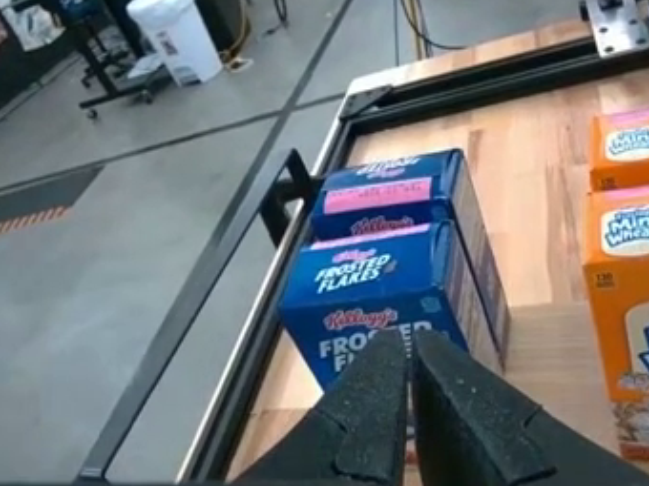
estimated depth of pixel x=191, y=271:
238.3 centimetres.
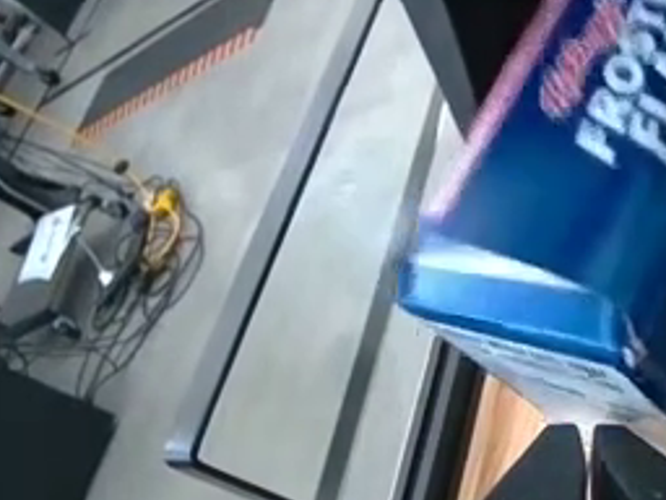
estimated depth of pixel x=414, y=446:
36.3 centimetres.
